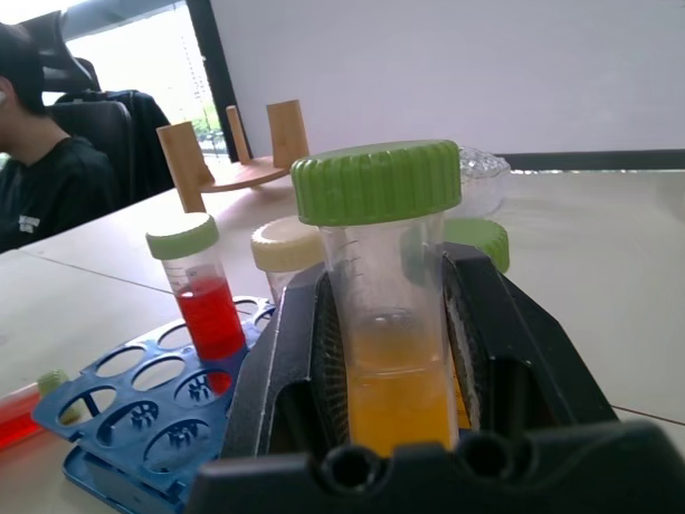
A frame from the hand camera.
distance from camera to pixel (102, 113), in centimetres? 98.9
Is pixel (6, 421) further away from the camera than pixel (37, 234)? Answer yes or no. No
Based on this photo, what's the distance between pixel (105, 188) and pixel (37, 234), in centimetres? 16.7
